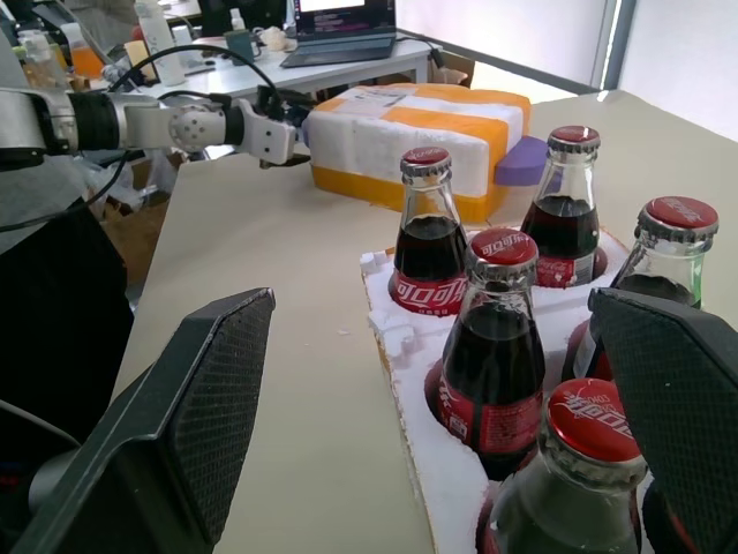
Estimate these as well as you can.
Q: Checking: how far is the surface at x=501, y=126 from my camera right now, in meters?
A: approx. 0.505 meters
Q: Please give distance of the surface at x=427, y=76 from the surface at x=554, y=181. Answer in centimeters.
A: approx. 134.8 centimeters
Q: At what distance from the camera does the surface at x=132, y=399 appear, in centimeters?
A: approx. 6.1 centimeters
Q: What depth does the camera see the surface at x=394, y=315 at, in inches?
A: approx. 10.9 inches
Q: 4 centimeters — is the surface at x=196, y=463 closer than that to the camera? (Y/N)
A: N
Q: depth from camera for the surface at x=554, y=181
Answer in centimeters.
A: approx. 27.1 centimeters
